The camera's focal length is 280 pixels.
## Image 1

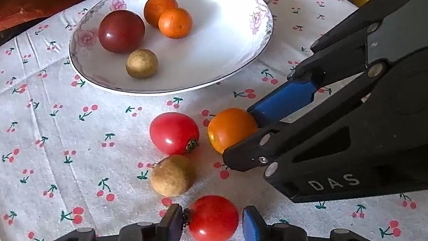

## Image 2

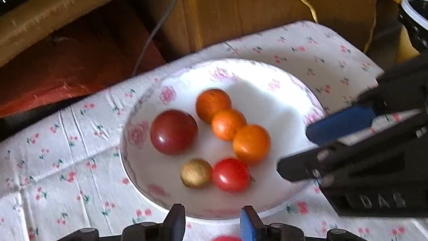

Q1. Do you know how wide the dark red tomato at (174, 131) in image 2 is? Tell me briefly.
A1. Around 42 millimeters across.

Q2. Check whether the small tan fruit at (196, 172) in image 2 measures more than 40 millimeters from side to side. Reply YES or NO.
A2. NO

